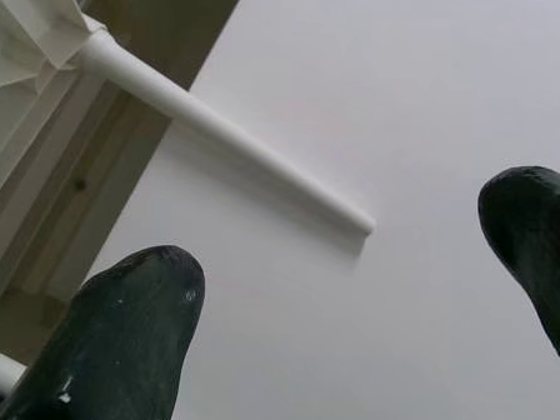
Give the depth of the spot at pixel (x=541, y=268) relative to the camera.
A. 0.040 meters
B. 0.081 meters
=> B.
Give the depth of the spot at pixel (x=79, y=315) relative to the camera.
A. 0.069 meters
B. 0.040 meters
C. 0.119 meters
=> A.
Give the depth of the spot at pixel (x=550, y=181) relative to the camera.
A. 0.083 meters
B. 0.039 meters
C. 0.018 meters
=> A.
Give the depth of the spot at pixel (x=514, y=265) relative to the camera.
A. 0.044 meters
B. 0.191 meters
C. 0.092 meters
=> C.
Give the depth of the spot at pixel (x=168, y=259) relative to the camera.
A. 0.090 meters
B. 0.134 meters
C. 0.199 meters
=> A.
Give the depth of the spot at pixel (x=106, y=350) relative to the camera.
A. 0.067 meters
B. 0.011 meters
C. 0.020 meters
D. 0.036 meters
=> A.
